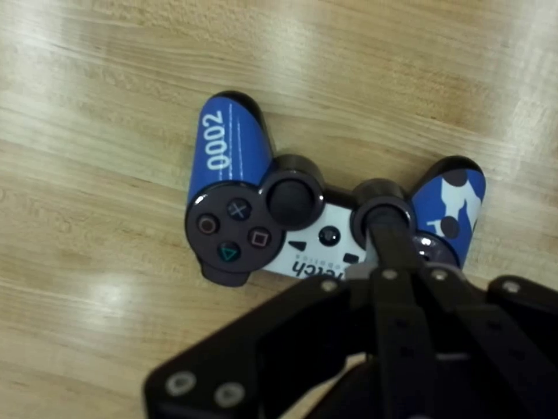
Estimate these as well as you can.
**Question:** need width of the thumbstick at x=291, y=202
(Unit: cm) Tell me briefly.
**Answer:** To fit around the thumbstick at x=291, y=202, the fingers should spread 2.1 cm.

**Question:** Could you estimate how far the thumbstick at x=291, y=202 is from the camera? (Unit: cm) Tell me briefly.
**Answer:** Along the camera's viewing axis, the thumbstick at x=291, y=202 is 19.8 cm out.

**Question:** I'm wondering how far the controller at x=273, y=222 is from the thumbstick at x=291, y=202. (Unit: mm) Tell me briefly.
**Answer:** The distance of the thumbstick at x=291, y=202 from the controller at x=273, y=222 is about 13 mm.

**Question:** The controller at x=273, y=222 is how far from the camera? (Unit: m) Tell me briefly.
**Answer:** Relative to the camera, the controller at x=273, y=222 sits at a depth of 0.202 m.

